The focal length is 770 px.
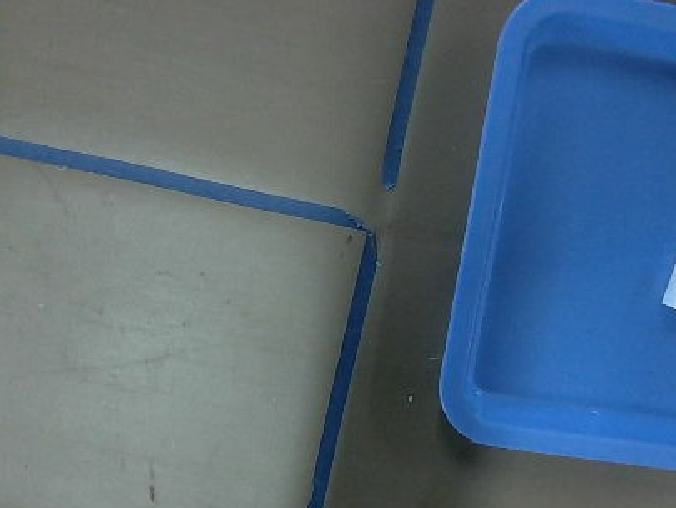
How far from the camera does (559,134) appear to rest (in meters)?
0.460

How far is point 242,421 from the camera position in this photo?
484 mm

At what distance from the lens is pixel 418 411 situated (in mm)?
482

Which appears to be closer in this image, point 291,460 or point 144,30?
point 144,30

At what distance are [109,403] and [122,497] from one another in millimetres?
61

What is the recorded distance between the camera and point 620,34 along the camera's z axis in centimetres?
44.0

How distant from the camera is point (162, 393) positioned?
18.96 inches

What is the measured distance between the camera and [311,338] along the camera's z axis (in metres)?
0.477

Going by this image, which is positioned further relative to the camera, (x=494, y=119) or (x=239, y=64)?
(x=239, y=64)

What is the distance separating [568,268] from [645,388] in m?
0.095

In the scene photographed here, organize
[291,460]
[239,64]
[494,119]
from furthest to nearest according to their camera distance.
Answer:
1. [291,460]
2. [239,64]
3. [494,119]

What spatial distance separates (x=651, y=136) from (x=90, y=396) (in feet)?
1.237

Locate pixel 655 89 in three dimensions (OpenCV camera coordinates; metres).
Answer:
(0.190, -0.099, 0.456)

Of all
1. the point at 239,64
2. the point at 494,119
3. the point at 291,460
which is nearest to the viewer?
the point at 494,119

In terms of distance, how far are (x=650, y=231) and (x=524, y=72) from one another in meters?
0.125

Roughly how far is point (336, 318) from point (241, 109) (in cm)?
13.6

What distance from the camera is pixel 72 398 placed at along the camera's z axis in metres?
0.482

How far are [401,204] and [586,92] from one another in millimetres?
129

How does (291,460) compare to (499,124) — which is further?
(291,460)

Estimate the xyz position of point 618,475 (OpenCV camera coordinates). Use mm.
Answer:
(183, 144, 487)

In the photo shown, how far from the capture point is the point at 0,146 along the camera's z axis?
464 millimetres

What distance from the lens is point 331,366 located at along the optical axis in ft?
1.572

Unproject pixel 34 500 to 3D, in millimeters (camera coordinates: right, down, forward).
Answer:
(-190, 154, 490)
